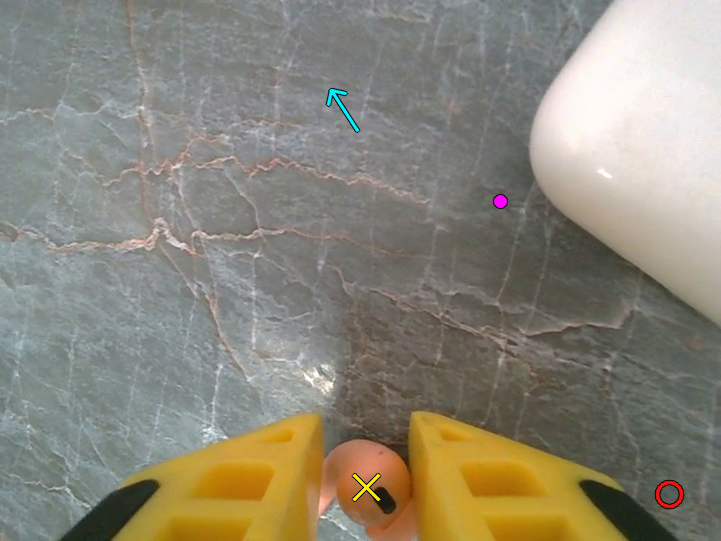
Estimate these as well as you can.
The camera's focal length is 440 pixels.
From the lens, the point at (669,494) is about 8 centimeters away.
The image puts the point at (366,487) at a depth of 8 centimeters.
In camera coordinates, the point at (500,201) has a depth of 8 centimeters.
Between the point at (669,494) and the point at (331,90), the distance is 10 centimeters.
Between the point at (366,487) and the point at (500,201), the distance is 6 centimeters.
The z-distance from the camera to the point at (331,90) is 9 centimeters.
